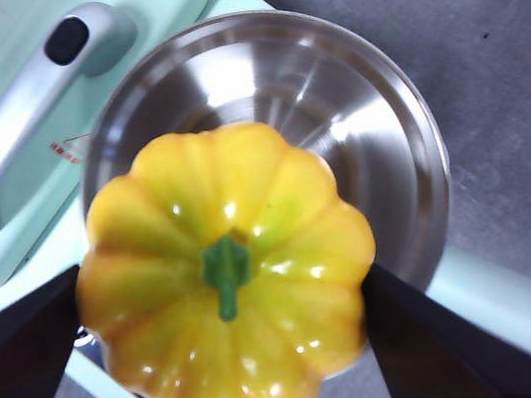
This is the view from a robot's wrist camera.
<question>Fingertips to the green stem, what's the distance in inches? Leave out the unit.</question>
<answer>0.9</answer>
